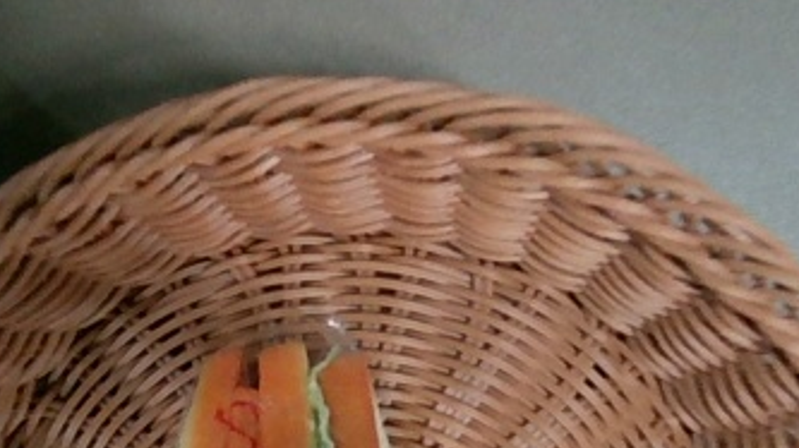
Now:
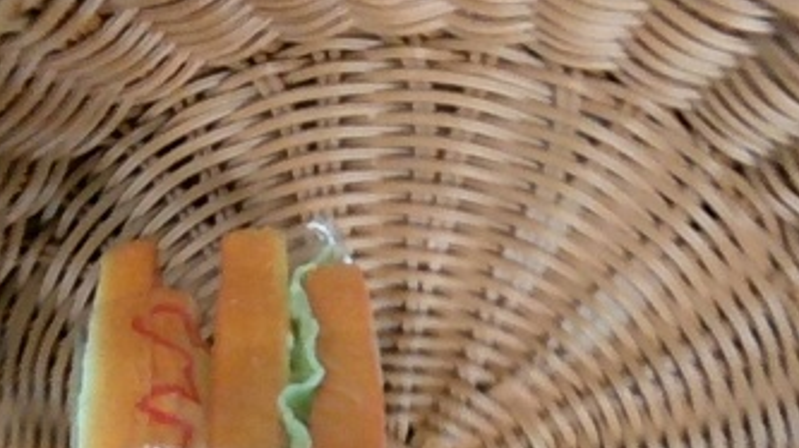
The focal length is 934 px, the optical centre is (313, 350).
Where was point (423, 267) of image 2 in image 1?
hidden
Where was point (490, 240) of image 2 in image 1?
[425, 397]
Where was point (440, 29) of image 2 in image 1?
[381, 230]
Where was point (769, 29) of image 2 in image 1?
[627, 238]
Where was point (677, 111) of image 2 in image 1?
[570, 293]
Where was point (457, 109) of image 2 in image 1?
[395, 291]
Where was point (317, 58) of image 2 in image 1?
[283, 251]
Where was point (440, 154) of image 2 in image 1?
[382, 327]
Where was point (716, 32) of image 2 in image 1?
[590, 238]
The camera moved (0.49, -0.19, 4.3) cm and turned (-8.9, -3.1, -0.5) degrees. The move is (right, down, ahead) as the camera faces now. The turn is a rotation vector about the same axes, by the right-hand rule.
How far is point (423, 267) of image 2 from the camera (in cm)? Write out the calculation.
Same point in image 1: hidden, so can't triangulate
Estimated depth: about 21.5 cm
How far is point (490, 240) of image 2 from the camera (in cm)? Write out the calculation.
Same point in image 1: (425, 397)
Lens distortion: small
With the camera's turn undone = (425, 397) rotated by (8.9, 3.1, 0.5) degrees = (478, 252)
Shift in x = 478 - 490 = -12 px
Pixels from centre = 478 - 313 = 165 px
Depth = (focal length * move right - pixels from centre * move ahead) / shift = (934 * 0.49 - 165 * 4.3) / (-12) = (457.66 - 709.5) / (-12) = -251.84 / (-12) = 21.0 cm
